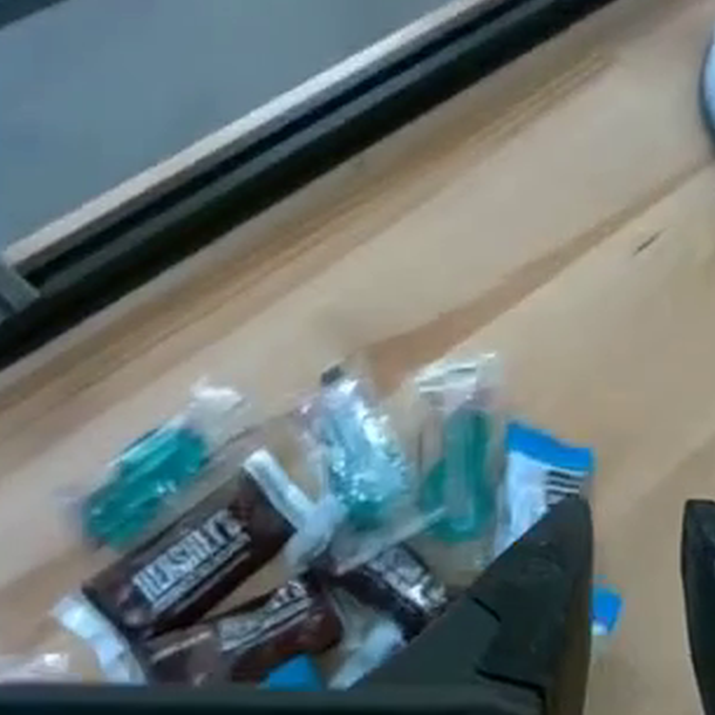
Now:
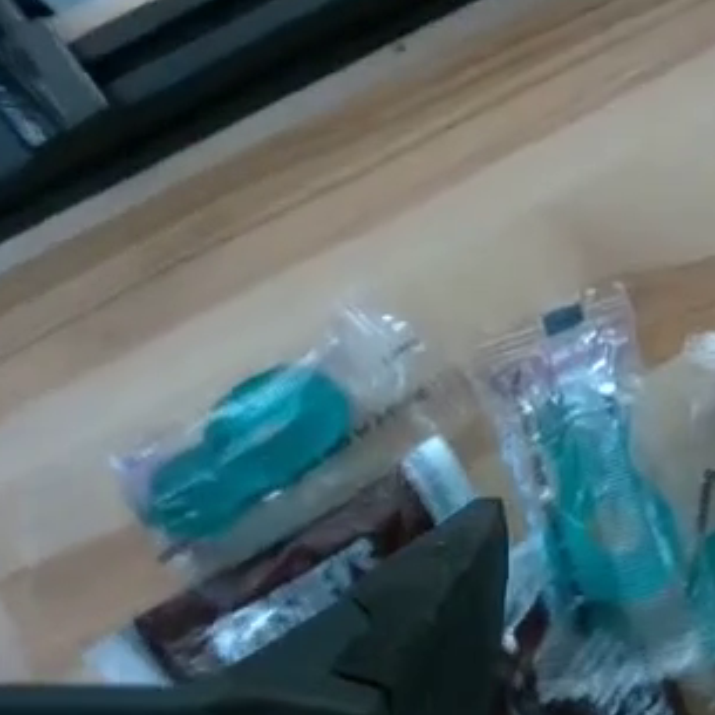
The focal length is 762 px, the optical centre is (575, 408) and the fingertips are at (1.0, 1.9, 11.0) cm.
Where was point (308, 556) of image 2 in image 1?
[190, 527]
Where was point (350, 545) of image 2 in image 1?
[214, 514]
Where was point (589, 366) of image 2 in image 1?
[348, 396]
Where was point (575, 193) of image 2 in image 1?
[334, 305]
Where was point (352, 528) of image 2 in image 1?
[216, 506]
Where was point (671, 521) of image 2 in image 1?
[406, 471]
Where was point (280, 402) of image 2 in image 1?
[163, 444]
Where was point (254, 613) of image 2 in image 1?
[163, 565]
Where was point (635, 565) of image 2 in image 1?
[388, 495]
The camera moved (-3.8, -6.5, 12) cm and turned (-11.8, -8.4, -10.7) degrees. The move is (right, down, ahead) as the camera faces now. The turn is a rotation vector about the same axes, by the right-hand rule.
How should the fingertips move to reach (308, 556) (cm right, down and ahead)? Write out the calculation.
In image 1: (190, 527)
Lens distortion: small
Without the rotation = (190, 527) rotated by (11.8, 8.4, 10.7) degrees = (322, 308)
Parallax in y = 308 - 556 = -248 px
Pixels from centre = 308 - 408 = -100 px
Depth = (focal length * move down - pixels from centre * move ahead) / parallax = (762 * (-6.5) - (-100) * 12) / (-248) = (-4953 - (-1200)) / (-248) = -3753 / (-248) = 15.1 cm
Right of the camera = (x - centre x) * depth / focal length = (308 - 575) * 15.1 / 762 = -5.3 cm
Down from the camera = (y - centre y) * depth / focal length = (556 - 408) * 15.1 / 762 = 2.9 cm
From the fingertips = (right, down, depth) - fingertips = (-5.3, 2.9, 15.1) - (1.0, 1.9, 11.0) = (-6.3, 1.0, 4.1) cm
Would the fingertips close on that exact spot? no
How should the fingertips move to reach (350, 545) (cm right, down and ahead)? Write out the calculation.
In image 1: (214, 514)
Lens distortion: small
Without the rotation = (214, 514) rotated by (11.8, 8.4, 10.7) degrees = (344, 300)
Parallax in y = 300 - 545 = -245 px
Pixels from centre = 300 - 408 = -108 px
Depth = (focal length * move down - pixels from centre * move ahead) / parallax = (762 * (-6.5) - (-108) * 12) / (-245) = (-4953 - (-1296)) / (-245) = -3657 / (-245) = 14.9 cm
Right of the camera = (x - centre x) * depth / focal length = (350 - 575) * 14.9 / 762 = -4.4 cm
Down from the camera = (y - centre y) * depth / focal length = (545 - 408) * 14.9 / 762 = 2.7 cm
From the fingertips = (right, down, depth) - fingertips = (-4.4, 2.7, 14.9) - (1.0, 1.9, 11.0) = (-5.4, 0.8, 3.9) cm
Would the fingertips close on that exact spot? no
